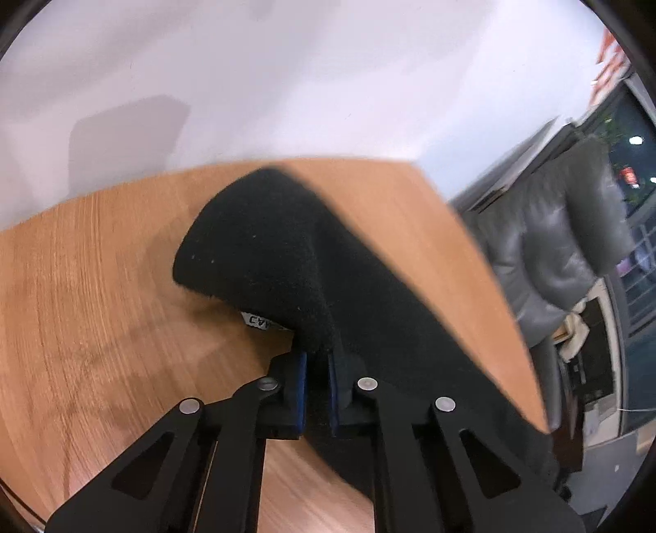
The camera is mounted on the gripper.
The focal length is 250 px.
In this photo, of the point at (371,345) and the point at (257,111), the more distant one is the point at (257,111).
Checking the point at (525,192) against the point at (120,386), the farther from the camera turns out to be the point at (525,192).
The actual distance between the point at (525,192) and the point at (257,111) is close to 764 millimetres.
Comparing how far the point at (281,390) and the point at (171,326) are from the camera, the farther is the point at (171,326).
